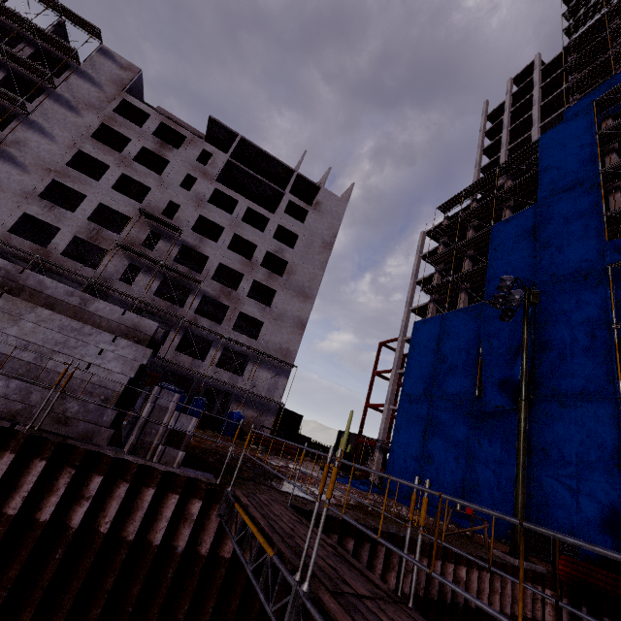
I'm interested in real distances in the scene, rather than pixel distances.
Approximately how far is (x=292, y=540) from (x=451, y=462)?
831 inches

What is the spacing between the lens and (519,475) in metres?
12.0

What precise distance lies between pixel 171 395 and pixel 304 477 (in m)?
10.9

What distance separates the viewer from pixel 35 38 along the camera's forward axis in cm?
3022

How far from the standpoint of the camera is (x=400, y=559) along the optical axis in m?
8.38

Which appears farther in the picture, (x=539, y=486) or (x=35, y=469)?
(x=539, y=486)

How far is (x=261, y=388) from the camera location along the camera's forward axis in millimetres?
31594

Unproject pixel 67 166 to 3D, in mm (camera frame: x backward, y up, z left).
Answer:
(-28906, 13414, 22628)

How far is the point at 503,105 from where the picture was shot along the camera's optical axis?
155 ft

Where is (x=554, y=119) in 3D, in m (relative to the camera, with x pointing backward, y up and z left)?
(-36.47, 22.39, -28.66)

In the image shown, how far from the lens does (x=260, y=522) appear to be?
5.05 m

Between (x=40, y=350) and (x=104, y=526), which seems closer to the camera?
(x=104, y=526)

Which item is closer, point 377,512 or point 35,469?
point 35,469

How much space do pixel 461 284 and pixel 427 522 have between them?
2078 cm

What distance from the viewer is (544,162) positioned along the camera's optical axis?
85.8 ft

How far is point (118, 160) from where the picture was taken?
31031 millimetres

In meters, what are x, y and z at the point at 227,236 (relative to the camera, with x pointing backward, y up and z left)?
(-34.06, 8.14, 9.10)

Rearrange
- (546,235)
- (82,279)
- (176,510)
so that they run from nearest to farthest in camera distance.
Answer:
1. (176,510)
2. (546,235)
3. (82,279)

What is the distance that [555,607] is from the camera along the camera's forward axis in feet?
31.9

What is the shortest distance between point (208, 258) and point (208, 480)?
3013 cm

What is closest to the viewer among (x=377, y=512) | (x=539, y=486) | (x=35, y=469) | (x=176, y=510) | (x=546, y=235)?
(x=35, y=469)

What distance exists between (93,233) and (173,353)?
13.2 meters

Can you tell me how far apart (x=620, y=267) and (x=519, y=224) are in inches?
347
